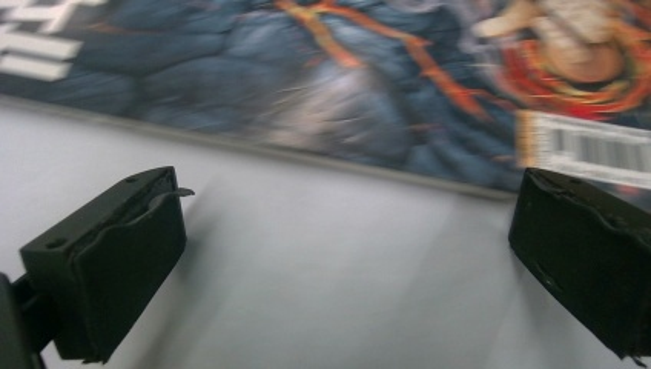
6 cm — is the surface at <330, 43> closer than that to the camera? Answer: nope
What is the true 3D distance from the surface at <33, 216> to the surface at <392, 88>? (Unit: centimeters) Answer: About 12.7 cm apart.
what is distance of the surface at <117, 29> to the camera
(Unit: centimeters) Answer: I'd say 13.0 cm.
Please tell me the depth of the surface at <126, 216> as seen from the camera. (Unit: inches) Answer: 2.6 in from the camera.
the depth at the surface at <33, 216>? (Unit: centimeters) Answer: 10.5 cm or so.
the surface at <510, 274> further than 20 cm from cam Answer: nope
